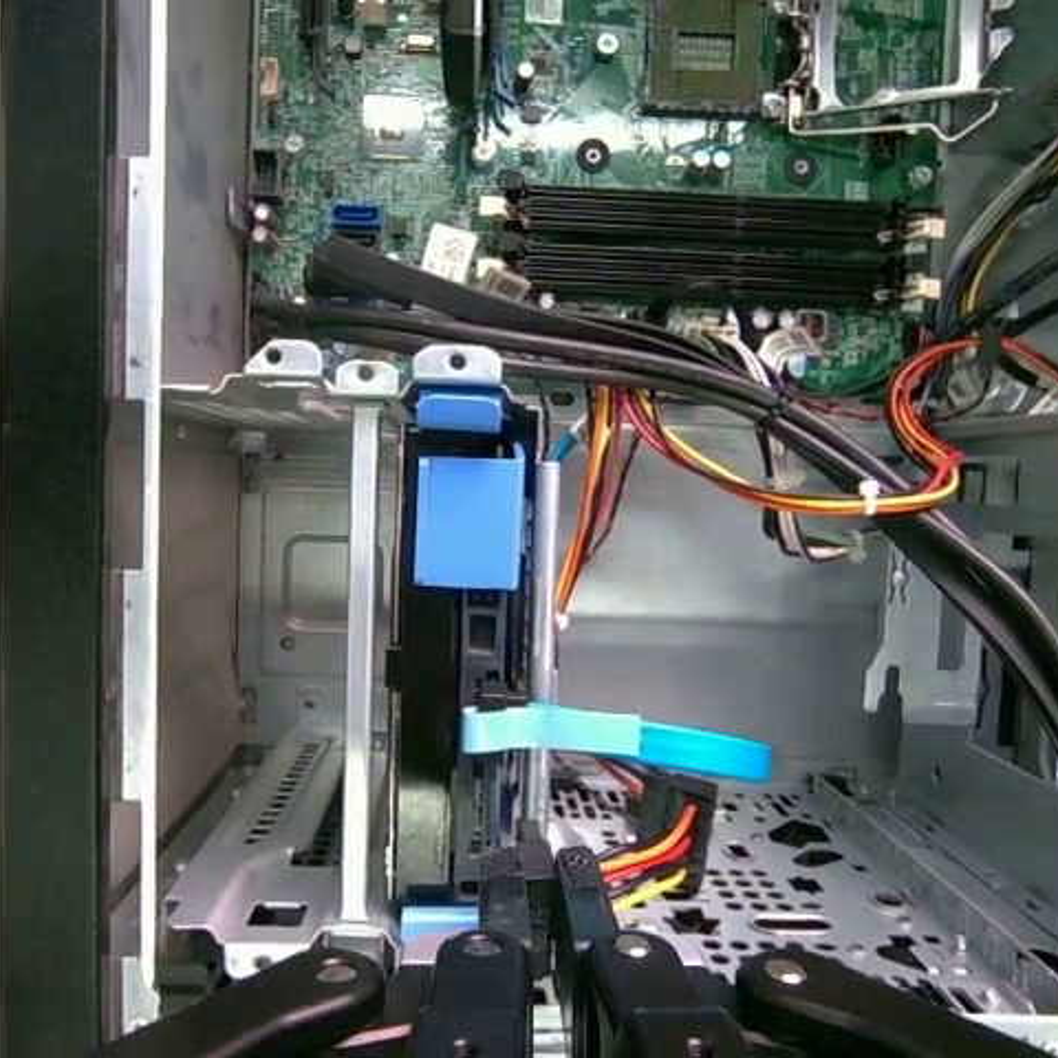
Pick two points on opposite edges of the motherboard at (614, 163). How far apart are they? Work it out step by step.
Actual span ~ 23.1 cm
Endpoints: (251, 97), (901, 215)
Span in the image = sqrt((901 - 251)**2 + (215 - 97)**2) = 661 px
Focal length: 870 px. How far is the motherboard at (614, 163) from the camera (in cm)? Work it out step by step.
Distance = focal length * actual span / span in the image = 870 * 23.1 / 661 = 30.4 cm
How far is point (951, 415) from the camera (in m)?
0.312
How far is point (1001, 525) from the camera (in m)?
0.270
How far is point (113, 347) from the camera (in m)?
0.158
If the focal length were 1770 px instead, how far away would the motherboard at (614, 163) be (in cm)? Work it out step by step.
Distance = focal length * actual span / span in the image = 1770 * 23.1 / 661 = 61.9 cm
